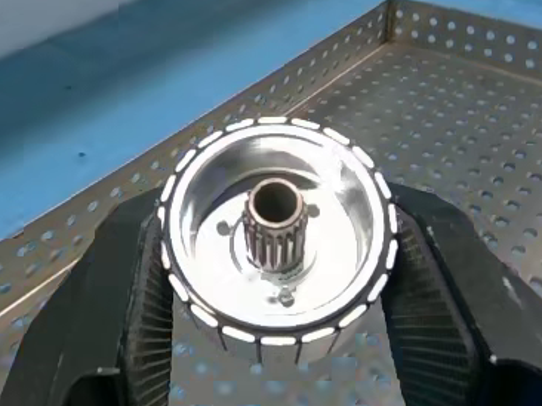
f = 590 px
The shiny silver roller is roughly 33 mm across.
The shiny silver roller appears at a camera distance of 82 mm.
